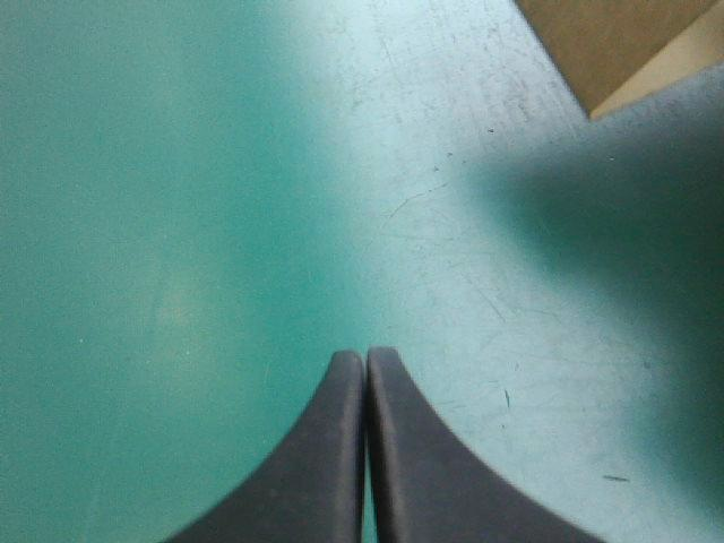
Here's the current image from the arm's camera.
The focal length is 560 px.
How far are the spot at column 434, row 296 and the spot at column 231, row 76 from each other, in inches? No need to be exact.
About 9 in, straight-line.
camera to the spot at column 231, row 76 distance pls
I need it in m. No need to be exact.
The depth is 0.41 m.
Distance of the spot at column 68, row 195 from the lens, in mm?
Close to 365 mm.
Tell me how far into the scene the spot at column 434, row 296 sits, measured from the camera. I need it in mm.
About 286 mm.
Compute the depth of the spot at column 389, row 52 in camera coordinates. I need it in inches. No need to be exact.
The depth is 16 in.
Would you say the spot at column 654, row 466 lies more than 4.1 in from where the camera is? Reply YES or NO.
YES
